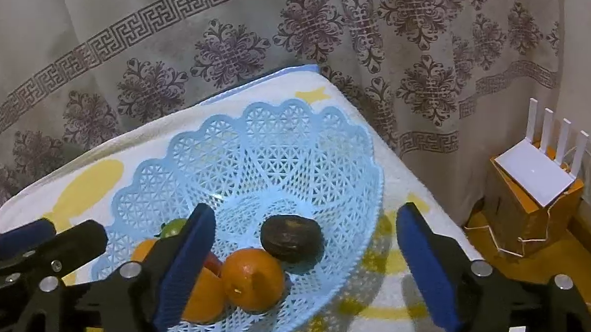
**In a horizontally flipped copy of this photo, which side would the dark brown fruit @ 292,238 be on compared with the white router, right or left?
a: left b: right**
b

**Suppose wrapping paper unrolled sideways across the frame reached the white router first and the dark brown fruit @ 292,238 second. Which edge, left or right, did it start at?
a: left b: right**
b

